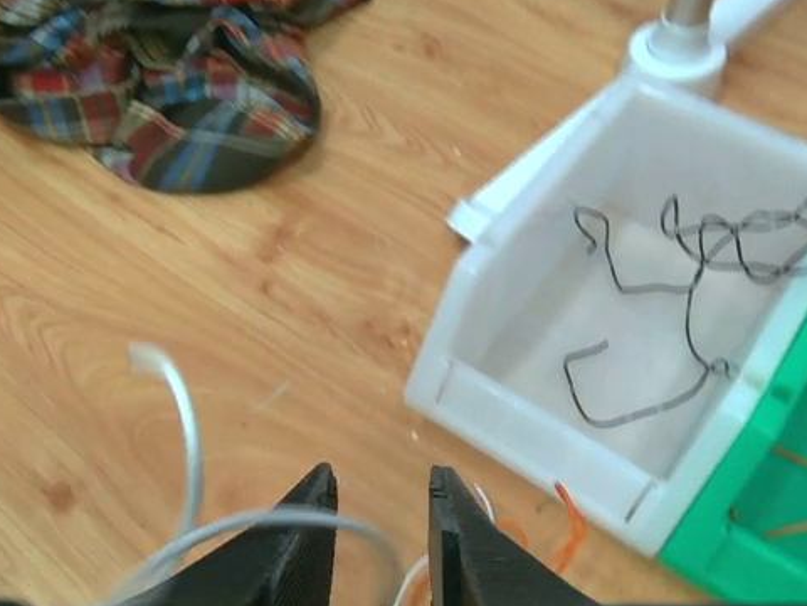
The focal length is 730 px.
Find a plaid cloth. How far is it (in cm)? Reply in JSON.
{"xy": [155, 76], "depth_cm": 41.6}
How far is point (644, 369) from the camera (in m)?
0.344
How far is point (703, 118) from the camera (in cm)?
31.9
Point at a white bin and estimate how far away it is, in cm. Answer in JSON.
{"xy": [659, 152], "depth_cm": 34.4}
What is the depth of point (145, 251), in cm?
39.3
